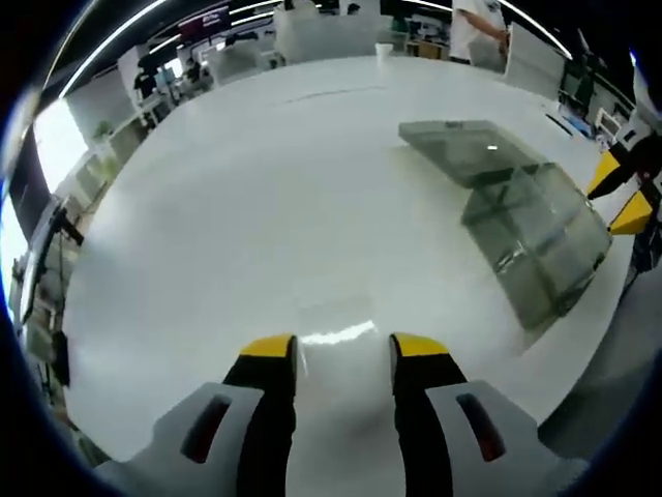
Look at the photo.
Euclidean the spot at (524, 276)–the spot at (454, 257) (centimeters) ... 7.0
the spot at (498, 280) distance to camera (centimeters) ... 13.6
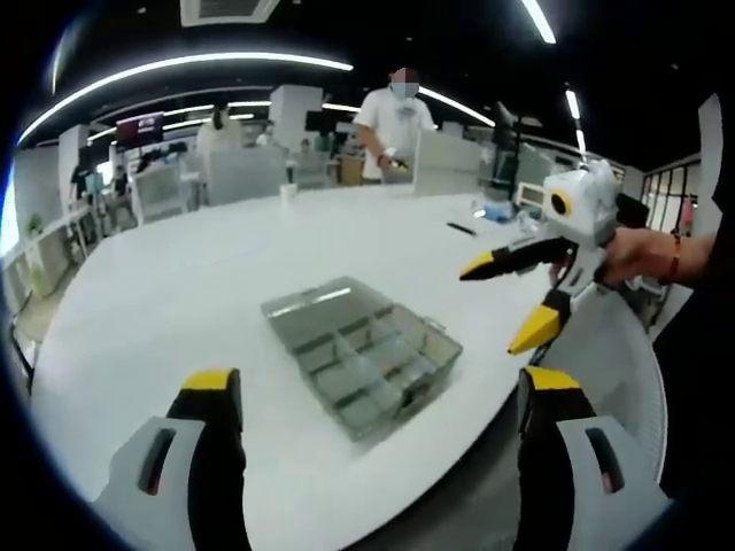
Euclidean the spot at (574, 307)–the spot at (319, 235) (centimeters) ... 61.3
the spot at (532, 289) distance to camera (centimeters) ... 48.6
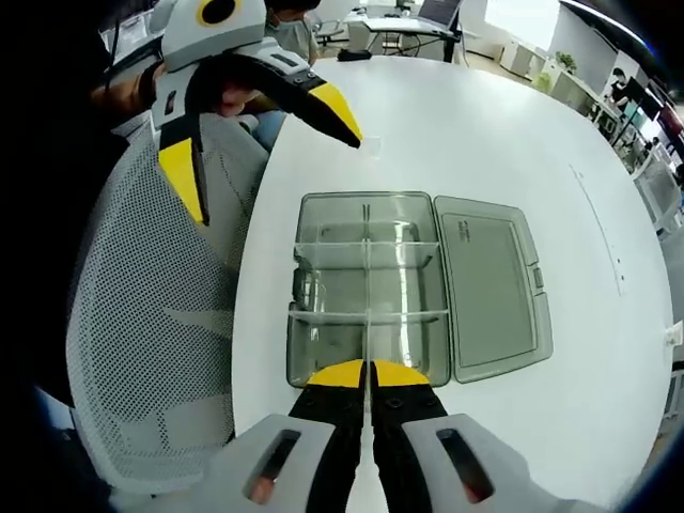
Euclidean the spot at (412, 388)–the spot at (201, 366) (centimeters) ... 22.3
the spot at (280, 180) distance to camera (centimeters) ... 26.9
